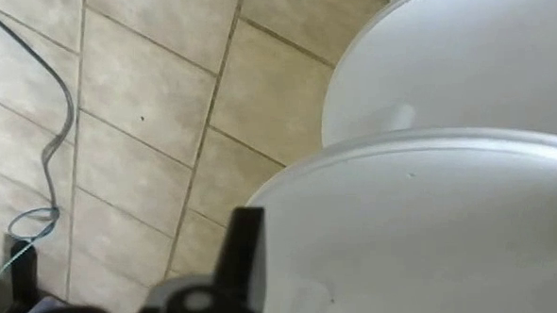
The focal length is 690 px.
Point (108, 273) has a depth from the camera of 2.19 metres.
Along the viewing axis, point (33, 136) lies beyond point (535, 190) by 1.43 metres.
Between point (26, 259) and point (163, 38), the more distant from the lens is point (26, 259).
